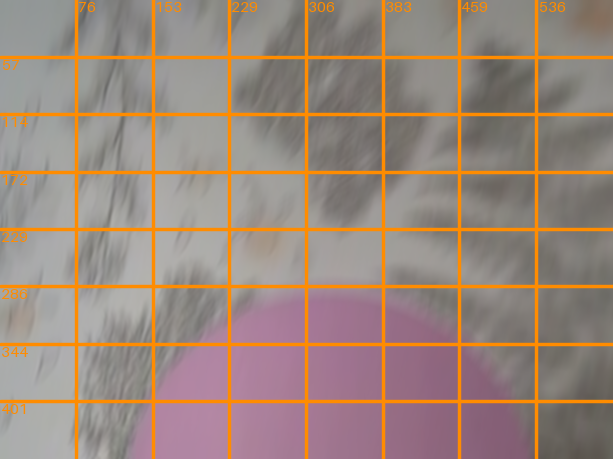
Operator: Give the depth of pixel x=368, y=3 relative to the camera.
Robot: around 24.6 centimetres
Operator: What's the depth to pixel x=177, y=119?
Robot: around 23.8 centimetres
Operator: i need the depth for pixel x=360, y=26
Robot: around 24.4 centimetres
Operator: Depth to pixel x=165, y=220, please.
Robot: around 22.6 centimetres
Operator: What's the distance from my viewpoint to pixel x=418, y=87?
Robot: around 23.3 centimetres
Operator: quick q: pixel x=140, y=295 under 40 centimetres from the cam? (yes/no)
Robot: yes
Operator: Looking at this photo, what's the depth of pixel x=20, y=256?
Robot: around 22.7 centimetres
